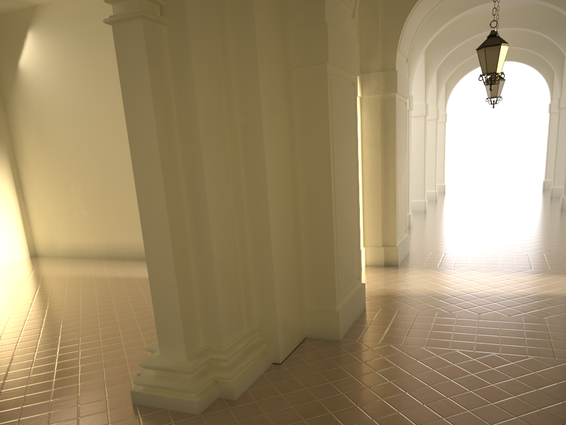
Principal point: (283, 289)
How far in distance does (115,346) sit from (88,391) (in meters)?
1.44

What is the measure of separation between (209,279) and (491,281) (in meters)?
6.00

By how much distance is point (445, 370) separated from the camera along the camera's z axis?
18.5 ft

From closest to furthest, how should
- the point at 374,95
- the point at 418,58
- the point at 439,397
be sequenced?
the point at 439,397 < the point at 374,95 < the point at 418,58

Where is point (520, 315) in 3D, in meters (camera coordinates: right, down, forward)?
(3.55, 0.38, 7.23)

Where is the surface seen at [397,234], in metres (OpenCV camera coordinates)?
(2.54, -1.22, 10.73)

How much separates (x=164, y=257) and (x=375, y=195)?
6.55m

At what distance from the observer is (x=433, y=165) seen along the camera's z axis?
21.9m

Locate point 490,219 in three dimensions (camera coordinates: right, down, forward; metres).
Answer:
(6.84, -2.30, 15.96)

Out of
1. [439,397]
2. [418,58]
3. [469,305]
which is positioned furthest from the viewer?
[418,58]

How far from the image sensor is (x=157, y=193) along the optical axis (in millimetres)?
4801

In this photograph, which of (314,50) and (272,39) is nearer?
(272,39)

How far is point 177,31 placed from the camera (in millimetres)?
4625

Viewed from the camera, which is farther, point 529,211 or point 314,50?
point 529,211

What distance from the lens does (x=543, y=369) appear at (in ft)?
18.1

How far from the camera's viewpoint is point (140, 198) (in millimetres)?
4899

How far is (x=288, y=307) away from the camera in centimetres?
627

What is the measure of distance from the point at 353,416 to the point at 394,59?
7.73 meters

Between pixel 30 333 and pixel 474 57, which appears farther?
pixel 474 57

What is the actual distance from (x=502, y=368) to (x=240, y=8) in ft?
16.1

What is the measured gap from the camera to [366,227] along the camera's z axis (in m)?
10.7

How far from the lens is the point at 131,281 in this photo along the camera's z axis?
1095 cm

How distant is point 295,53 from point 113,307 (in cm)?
558
